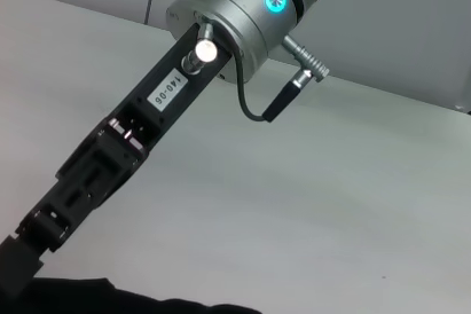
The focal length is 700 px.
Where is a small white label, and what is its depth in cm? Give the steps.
Position in the image: (167, 89)
Endpoints: (153, 106), (182, 73)
Apparent size = sqrt((182 - 153)**2 + (106 - 73)**2) = 44 px
Real size ~ 2.2 cm
Depth = focal length * real size / apparent size = 700 * 2.2 / 44 = 35.0 cm
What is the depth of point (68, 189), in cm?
31.9
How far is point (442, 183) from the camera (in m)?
0.612
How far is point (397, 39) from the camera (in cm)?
80.2
